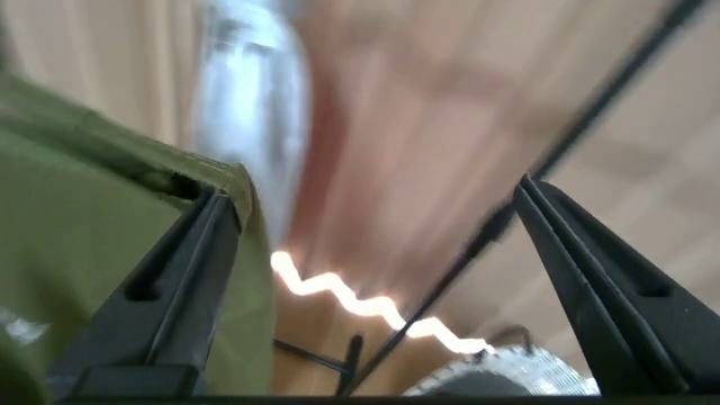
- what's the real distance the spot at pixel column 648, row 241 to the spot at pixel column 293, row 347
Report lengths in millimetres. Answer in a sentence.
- That's roughly 895 millimetres.
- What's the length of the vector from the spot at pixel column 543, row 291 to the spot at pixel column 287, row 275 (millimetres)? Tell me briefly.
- About 714 millimetres apart.
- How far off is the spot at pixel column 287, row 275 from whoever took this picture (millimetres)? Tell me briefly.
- 1137 millimetres, roughly.
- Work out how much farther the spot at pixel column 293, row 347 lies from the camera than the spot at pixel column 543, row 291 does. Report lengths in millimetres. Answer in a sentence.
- Depth difference is 156 millimetres.
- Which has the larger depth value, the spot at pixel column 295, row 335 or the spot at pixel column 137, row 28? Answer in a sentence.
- The spot at pixel column 295, row 335 is further.
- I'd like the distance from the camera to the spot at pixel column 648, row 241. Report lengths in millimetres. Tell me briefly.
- Around 775 millimetres.
